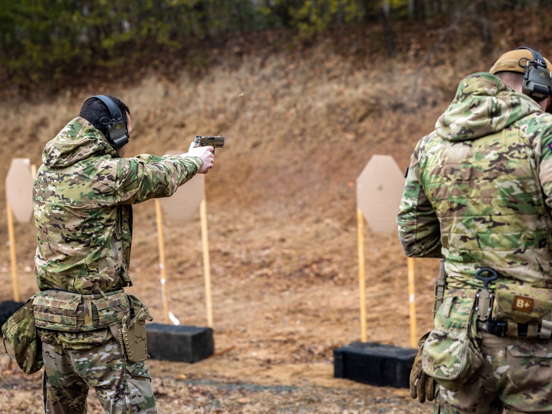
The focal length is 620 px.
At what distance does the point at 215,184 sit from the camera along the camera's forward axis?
11355mm

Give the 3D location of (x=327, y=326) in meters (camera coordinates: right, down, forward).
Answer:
(0.58, 1.35, 6.96)

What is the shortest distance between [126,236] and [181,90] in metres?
10.6

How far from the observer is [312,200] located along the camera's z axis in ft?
33.4

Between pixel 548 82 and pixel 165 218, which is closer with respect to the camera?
pixel 548 82

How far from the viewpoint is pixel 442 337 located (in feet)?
7.25

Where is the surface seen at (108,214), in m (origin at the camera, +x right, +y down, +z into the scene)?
(-0.76, 0.03, 2.80)

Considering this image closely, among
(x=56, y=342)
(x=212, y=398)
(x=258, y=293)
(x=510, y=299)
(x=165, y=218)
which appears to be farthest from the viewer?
(x=165, y=218)

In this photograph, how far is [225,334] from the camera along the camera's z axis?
684 cm

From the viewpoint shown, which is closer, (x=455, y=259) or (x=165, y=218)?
(x=455, y=259)

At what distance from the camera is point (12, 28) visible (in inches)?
580

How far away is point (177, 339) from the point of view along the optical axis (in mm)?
5773

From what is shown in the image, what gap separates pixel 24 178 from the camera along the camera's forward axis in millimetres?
7568

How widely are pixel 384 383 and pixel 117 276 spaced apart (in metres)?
2.74

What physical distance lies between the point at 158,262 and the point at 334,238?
9.35 ft

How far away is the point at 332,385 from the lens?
4.96 metres

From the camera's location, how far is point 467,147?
2208 mm

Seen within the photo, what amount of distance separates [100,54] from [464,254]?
1378 centimetres

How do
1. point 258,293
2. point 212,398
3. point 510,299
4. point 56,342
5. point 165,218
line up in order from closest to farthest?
point 510,299 < point 56,342 < point 212,398 < point 258,293 < point 165,218

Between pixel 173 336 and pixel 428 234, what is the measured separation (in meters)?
3.83

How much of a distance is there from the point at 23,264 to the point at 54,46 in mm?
5806

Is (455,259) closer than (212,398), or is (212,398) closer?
(455,259)

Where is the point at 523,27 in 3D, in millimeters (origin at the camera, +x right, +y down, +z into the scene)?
(4466, -3246, 11056)
